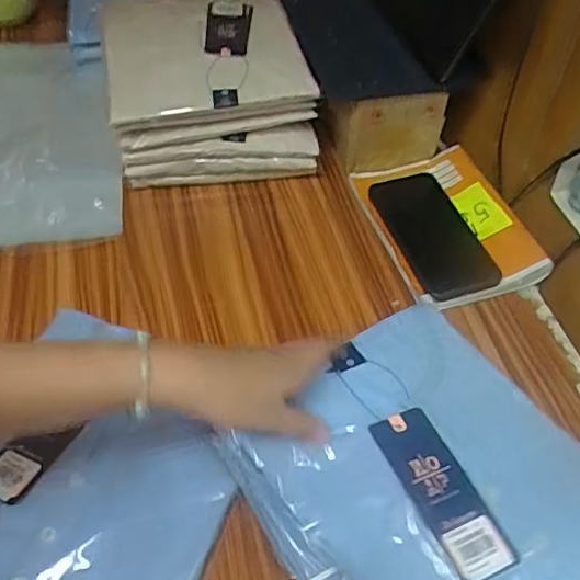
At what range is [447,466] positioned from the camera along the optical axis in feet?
1.361

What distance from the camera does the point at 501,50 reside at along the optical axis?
0.625 metres

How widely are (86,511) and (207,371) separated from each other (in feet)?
0.500

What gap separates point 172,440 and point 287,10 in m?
0.522

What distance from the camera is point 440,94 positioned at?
66.9cm

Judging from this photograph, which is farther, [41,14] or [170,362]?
[41,14]

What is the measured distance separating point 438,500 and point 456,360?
0.406ft

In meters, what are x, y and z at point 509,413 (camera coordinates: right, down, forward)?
(0.164, 0.092, 0.458)

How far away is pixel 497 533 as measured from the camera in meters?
0.385

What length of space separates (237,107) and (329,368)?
1.047ft

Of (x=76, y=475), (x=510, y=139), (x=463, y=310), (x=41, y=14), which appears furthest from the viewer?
(x=41, y=14)

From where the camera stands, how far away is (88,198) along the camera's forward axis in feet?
2.313

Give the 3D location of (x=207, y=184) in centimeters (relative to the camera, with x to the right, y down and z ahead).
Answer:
(-9.3, -11.9, 71.1)

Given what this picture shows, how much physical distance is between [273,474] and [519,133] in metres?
0.457

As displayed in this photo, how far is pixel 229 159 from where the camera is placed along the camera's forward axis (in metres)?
0.695

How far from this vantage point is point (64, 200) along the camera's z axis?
692 mm

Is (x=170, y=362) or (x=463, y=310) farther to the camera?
(x=463, y=310)

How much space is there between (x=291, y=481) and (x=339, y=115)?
0.421 m

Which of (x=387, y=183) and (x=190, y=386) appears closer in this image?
(x=190, y=386)

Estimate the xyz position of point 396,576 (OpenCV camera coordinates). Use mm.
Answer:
(64, 173, 373)

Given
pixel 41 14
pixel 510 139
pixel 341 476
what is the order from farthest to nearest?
pixel 41 14
pixel 510 139
pixel 341 476

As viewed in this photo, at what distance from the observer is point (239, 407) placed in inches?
15.47

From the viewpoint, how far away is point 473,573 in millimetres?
368
